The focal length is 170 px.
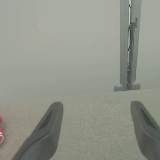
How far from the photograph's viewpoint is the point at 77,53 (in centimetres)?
67.5

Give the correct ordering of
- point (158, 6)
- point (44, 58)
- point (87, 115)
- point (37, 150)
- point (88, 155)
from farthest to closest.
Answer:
point (44, 58), point (158, 6), point (87, 115), point (88, 155), point (37, 150)

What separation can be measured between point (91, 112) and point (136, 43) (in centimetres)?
40.6

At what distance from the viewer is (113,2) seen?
0.585 metres

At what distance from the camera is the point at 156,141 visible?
0.071 meters

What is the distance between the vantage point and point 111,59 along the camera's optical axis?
0.677 m

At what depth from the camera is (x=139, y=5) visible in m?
0.590

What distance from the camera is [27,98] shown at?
78.4 centimetres

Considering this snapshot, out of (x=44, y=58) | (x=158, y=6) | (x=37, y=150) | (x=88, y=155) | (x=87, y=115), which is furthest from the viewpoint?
(x=44, y=58)

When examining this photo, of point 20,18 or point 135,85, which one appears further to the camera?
point 135,85

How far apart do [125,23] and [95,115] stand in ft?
1.327

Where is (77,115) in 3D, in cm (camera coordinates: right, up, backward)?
(-0.5, -7.6, -36.0)

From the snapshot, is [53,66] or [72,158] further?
[53,66]

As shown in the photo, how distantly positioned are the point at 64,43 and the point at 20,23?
166 mm

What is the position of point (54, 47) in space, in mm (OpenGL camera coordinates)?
(-92, 121, -671)

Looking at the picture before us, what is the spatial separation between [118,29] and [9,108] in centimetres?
44.7

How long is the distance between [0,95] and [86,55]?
1.407ft

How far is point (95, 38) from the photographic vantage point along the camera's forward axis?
25.34 inches

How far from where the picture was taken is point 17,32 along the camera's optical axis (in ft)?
2.154

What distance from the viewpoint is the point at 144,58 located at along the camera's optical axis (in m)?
0.676

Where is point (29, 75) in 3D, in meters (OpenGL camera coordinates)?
(-0.206, 0.016, -0.735)

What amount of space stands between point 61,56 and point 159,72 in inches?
16.34

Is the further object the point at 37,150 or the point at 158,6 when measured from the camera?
the point at 158,6
